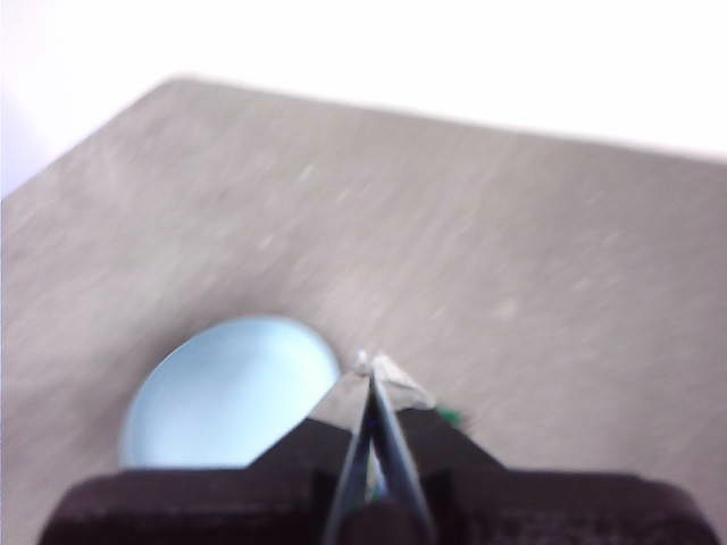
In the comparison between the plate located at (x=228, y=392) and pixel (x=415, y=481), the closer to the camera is pixel (x=415, y=481).
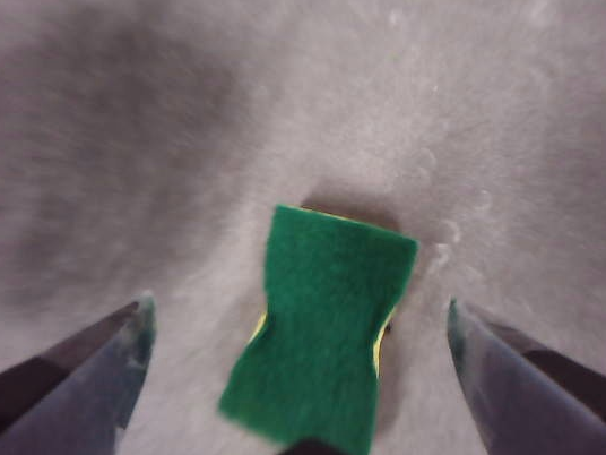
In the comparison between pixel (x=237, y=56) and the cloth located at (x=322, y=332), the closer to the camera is the cloth located at (x=322, y=332).
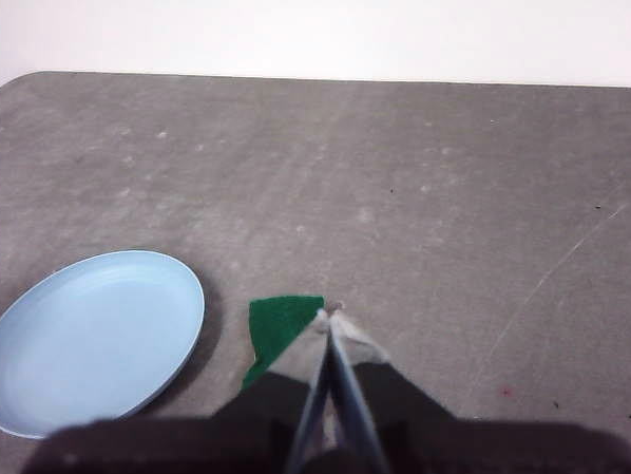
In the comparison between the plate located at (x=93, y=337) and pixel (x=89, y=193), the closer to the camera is the plate located at (x=93, y=337).
